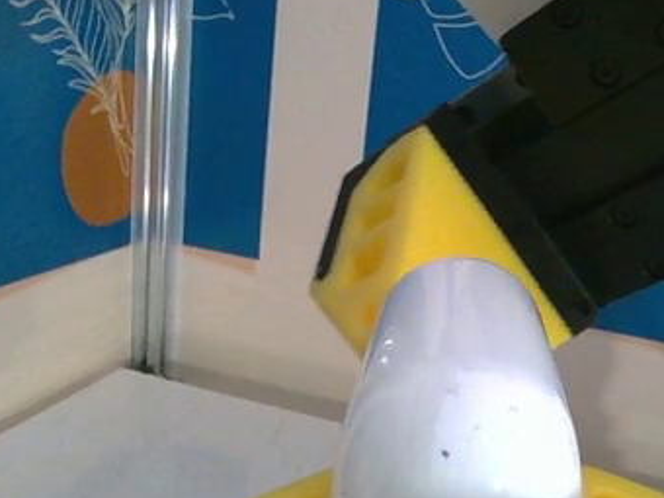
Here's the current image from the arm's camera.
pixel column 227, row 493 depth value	658mm
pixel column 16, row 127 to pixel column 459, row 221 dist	647mm
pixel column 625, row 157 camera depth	160mm
